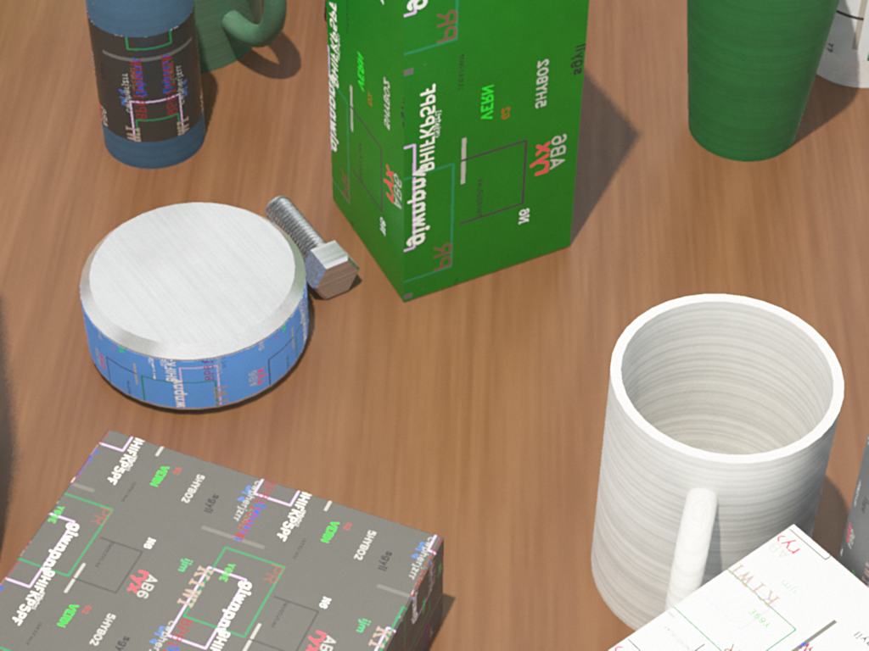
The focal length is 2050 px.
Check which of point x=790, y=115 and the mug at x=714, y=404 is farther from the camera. point x=790, y=115
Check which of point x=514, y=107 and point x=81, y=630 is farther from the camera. point x=514, y=107
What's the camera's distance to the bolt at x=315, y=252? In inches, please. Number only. 31.6
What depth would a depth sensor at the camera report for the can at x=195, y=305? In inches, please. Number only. 29.8
